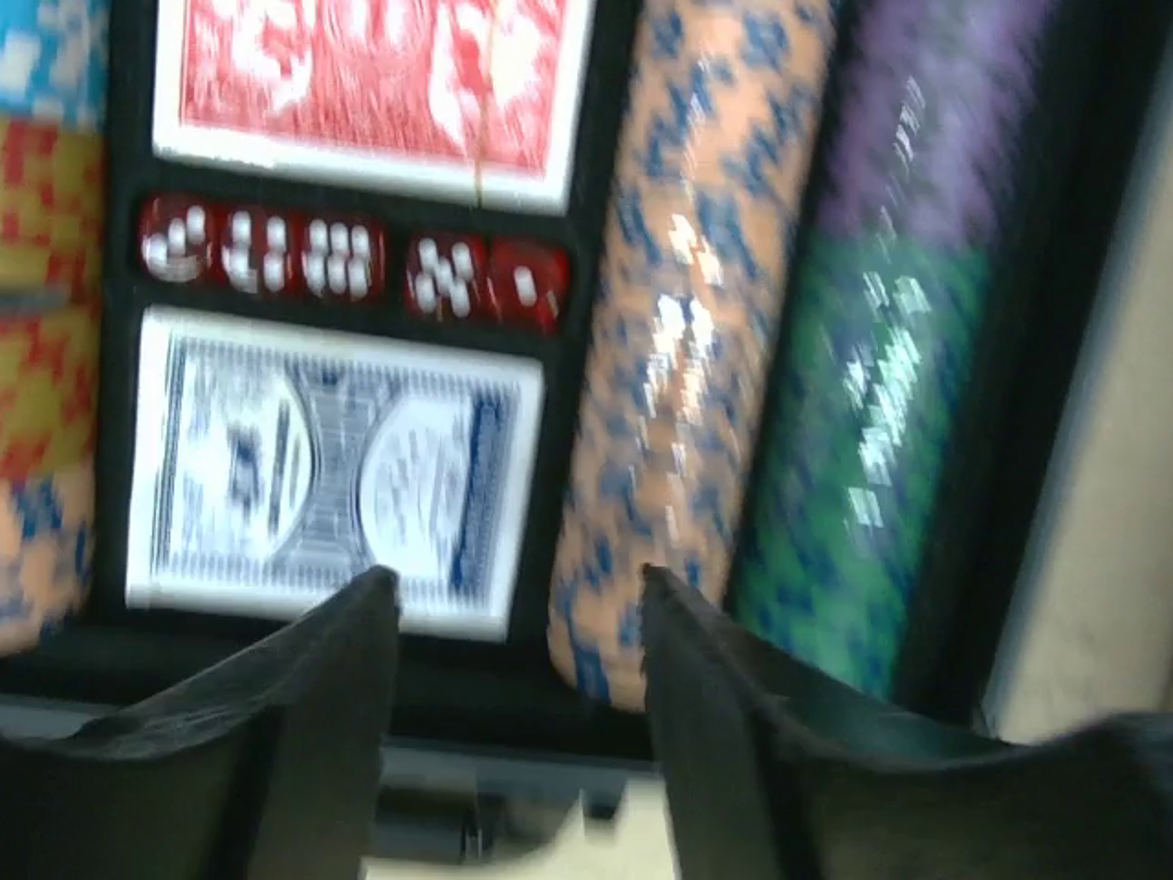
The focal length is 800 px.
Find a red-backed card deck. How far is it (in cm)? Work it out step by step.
Location: (394, 96)
Edge pixels: (156, 88), (577, 107)
Apparent span = √((577 - 156)² + (107 - 88)²) = 421 px
Physical span ≈ 8.7 cm
Distance from the camera = focal length · physical span / apparent span = 800 · 8.7 / 421 = 16.5 cm
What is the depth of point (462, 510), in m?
0.18
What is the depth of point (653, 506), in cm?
16.8
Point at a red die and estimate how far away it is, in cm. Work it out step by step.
Location: (178, 230)
Edge pixels: (178, 195), (178, 283)
Apparent span = 283 - 195 = 88 px
Physical span ≈ 1.8 cm
Distance from the camera = focal length · physical span / apparent span = 800 · 1.8 / 88 = 16.4 cm
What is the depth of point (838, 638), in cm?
17.6
